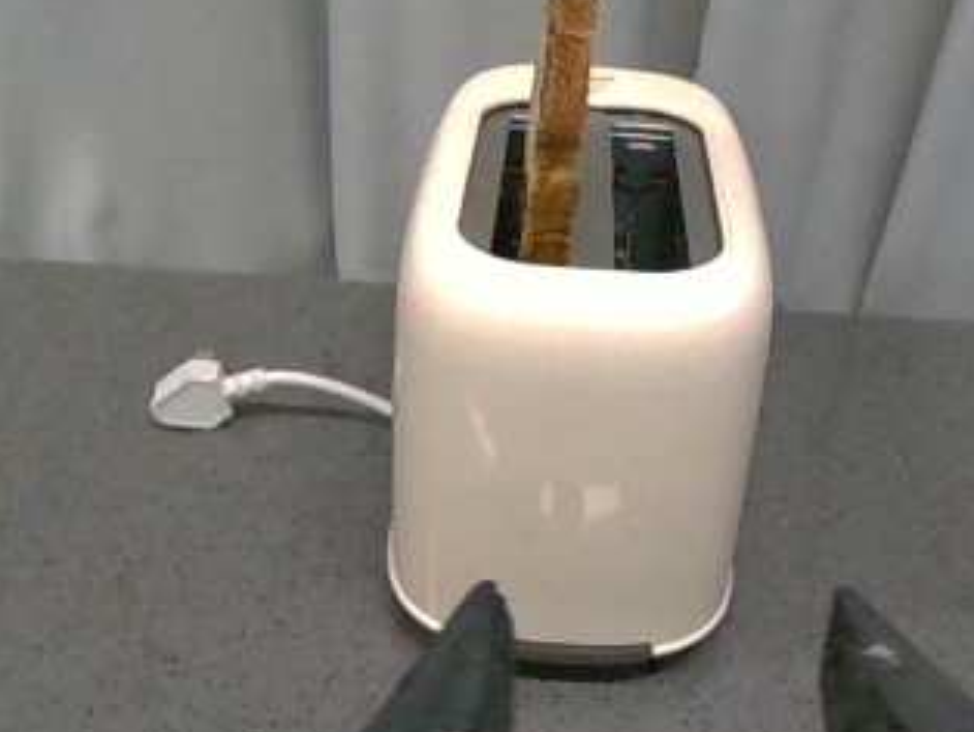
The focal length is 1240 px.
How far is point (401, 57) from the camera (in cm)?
65.1
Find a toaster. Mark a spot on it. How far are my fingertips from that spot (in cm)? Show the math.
Where the fingertips would meet: at (663, 625), depth ≈ 10.2 cm
Toaster: at (578, 404), depth ≈ 40.0 cm
Forward = object depth - fingertip depth = 40.0 - 10.2 = 29.8 cm
Right of the fingertips ≈ 0.3 cm
Down from the fingertips ≈ -1.7 cm
Distance = sqrt(forward^2 + right^2 + down^2) = sqrt(29.8^2 + 0.3^2 + (-1.7)^2) = 29.8 cm
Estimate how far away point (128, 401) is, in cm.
61.0
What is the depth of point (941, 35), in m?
0.63
